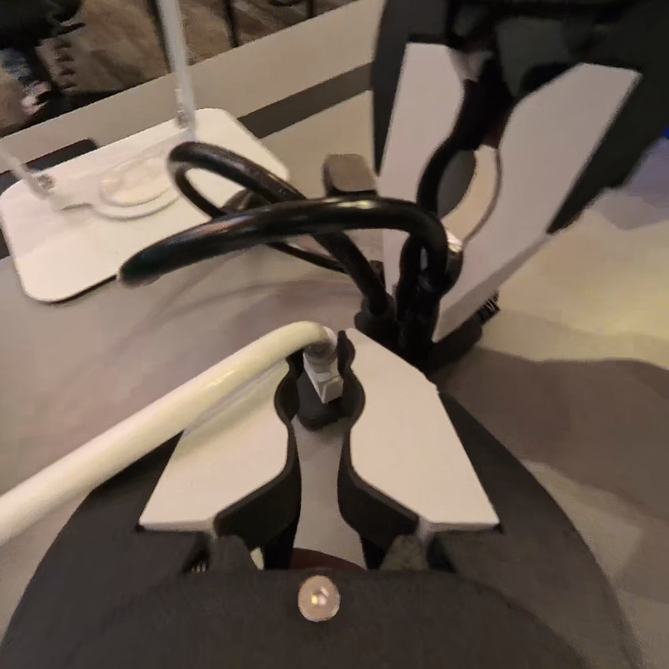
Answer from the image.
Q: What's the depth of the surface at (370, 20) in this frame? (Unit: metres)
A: Approximately 0.475 m.
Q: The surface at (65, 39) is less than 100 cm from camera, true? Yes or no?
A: No.
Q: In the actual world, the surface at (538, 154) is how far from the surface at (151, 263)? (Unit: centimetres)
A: My estimate is 11.6 cm.
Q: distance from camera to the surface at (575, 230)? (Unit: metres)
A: 0.274 m or so.
